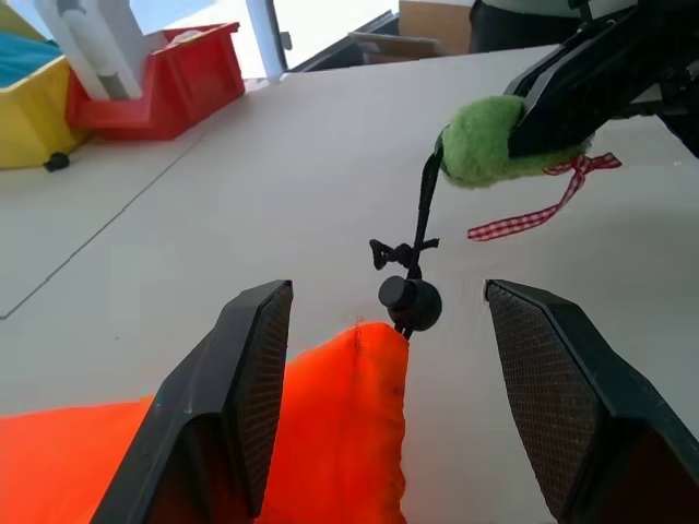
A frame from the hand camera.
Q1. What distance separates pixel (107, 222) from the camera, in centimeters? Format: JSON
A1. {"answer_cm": 30.3}

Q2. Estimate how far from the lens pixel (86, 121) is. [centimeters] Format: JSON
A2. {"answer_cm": 41.7}

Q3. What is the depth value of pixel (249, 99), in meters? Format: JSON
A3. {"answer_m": 0.498}

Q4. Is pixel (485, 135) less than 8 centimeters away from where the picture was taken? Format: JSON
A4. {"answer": false}

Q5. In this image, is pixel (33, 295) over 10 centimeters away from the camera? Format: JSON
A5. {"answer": true}

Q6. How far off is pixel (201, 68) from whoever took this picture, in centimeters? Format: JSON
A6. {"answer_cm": 44.4}

